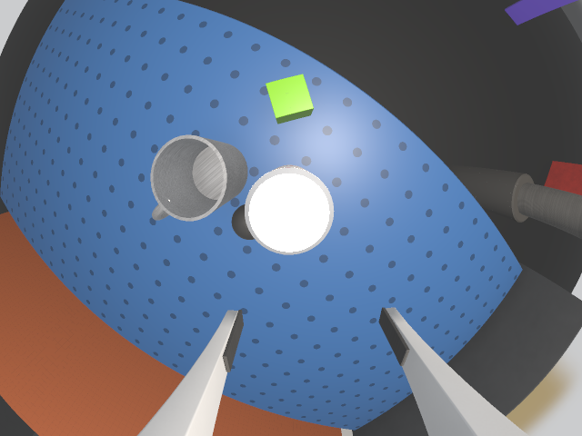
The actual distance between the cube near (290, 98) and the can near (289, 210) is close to 130 mm.
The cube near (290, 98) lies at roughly 219 mm from the camera.
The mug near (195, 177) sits 275 mm from the camera.
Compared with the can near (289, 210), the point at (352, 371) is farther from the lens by 200 mm.
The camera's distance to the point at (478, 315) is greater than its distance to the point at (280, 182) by 184 mm.
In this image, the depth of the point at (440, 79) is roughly 1015 mm.
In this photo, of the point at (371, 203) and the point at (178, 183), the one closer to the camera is the point at (178, 183).
